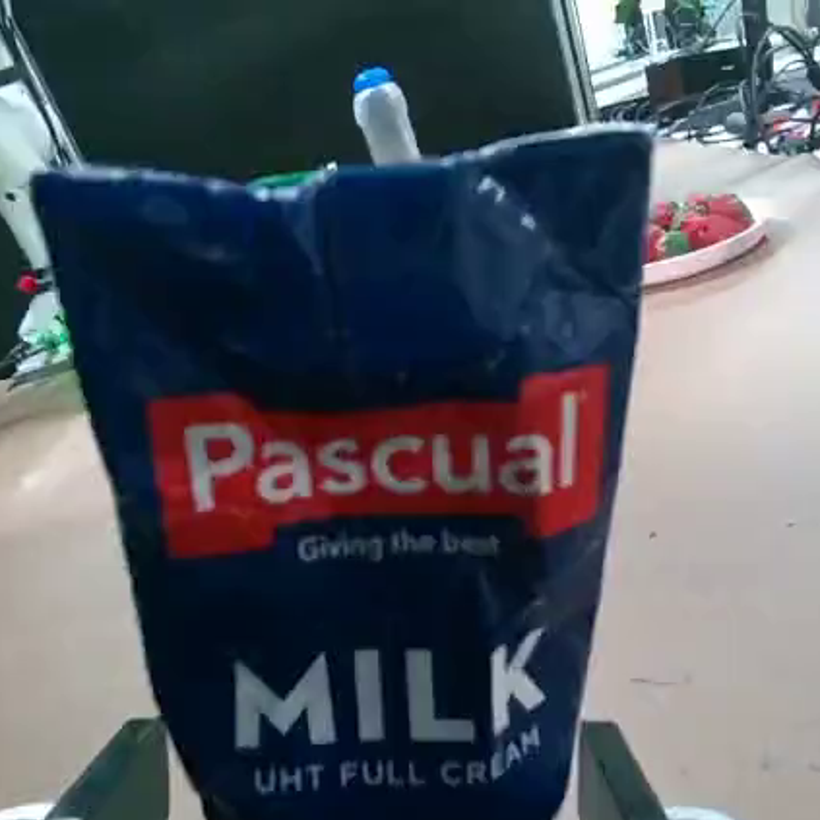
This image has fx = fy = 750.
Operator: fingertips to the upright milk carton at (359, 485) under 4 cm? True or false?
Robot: false
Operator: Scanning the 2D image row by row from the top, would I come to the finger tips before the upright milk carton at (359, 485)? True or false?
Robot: false
